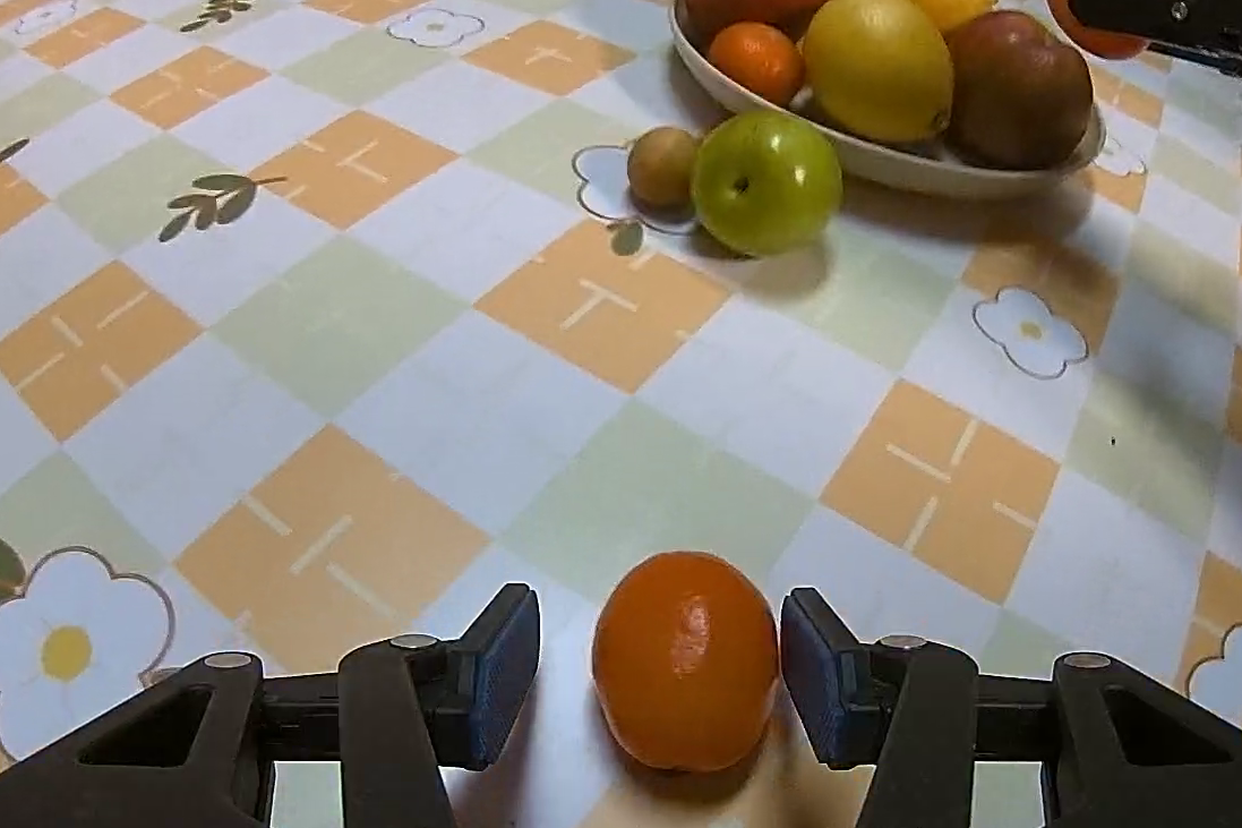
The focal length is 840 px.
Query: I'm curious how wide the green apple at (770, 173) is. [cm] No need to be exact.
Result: About 4 cm.
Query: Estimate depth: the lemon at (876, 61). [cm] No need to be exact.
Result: About 28 cm.
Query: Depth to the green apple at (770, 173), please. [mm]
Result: About 232 mm.
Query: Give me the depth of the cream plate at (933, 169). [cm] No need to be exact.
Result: About 26 cm.
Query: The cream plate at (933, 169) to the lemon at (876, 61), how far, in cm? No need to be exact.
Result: About 5 cm.
